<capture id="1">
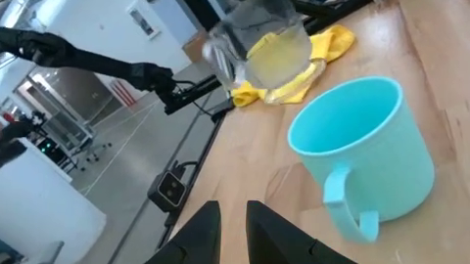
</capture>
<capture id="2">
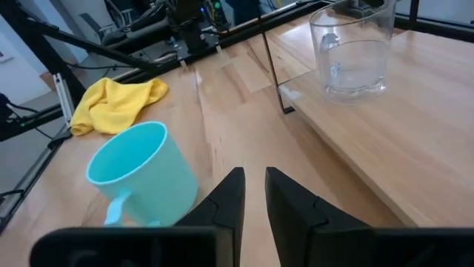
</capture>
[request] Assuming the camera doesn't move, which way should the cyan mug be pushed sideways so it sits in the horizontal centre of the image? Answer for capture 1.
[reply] left
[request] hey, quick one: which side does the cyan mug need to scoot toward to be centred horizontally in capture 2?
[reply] right
